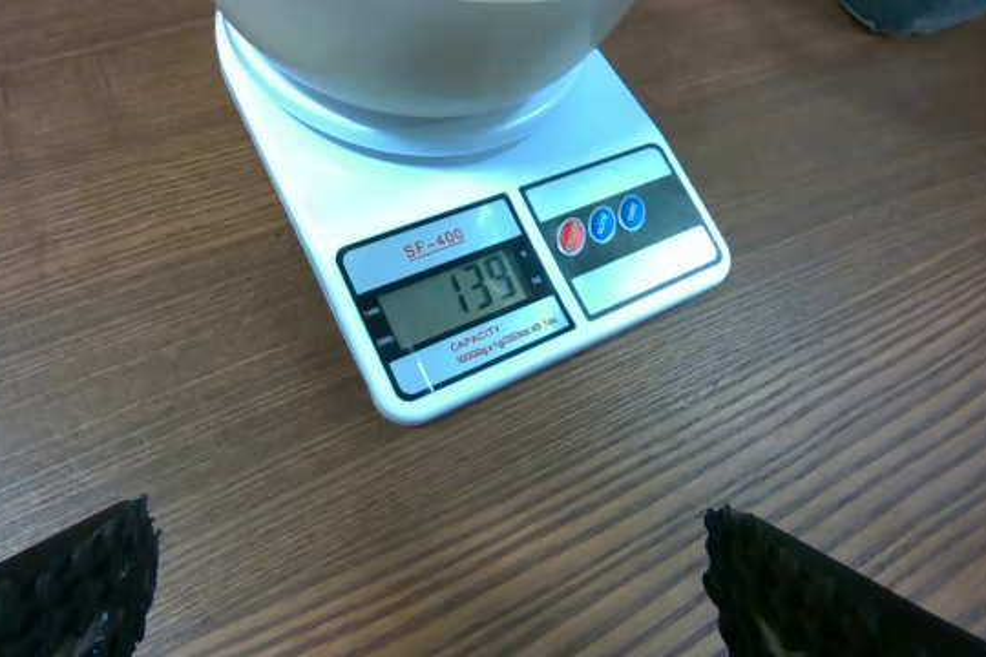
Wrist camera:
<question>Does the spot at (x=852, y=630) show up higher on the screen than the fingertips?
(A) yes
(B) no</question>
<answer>(B) no</answer>
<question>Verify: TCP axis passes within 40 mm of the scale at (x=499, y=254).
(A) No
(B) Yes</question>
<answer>(B) Yes</answer>
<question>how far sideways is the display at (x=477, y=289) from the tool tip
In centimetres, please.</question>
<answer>right: 1.1 cm</answer>
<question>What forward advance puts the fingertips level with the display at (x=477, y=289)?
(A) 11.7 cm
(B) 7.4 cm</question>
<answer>(A) 11.7 cm</answer>
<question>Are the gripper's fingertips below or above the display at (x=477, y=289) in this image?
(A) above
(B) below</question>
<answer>(B) below</answer>
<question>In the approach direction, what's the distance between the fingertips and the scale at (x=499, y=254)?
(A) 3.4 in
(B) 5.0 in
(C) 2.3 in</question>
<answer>(B) 5.0 in</answer>
